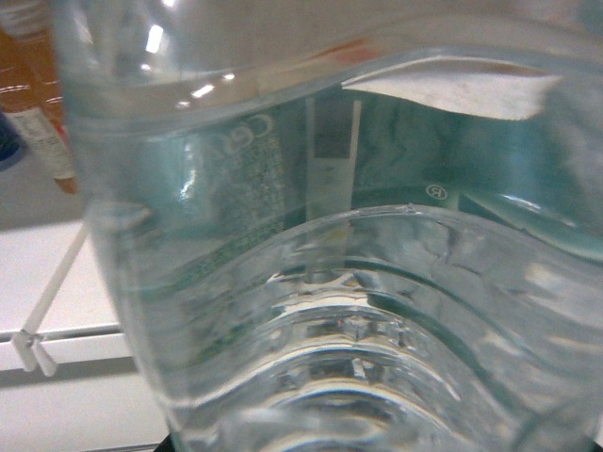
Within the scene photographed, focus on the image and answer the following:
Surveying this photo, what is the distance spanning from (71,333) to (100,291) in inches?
1.71

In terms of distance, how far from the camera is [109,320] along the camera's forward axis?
0.321m

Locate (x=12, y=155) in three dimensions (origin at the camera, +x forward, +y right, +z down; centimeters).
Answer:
(51.8, -41.1, -10.9)

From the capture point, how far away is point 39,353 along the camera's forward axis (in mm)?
312

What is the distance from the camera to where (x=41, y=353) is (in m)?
0.314

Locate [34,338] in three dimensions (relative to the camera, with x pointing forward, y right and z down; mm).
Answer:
(316, -233, 89)

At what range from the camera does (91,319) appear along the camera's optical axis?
0.323 metres

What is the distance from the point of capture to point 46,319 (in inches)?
12.75

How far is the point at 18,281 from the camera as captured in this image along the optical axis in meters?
0.360

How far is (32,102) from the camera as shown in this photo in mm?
357

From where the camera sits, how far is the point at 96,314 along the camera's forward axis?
328 millimetres

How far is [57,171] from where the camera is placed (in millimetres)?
410

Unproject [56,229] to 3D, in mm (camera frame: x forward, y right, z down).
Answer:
(412, -279, -6)
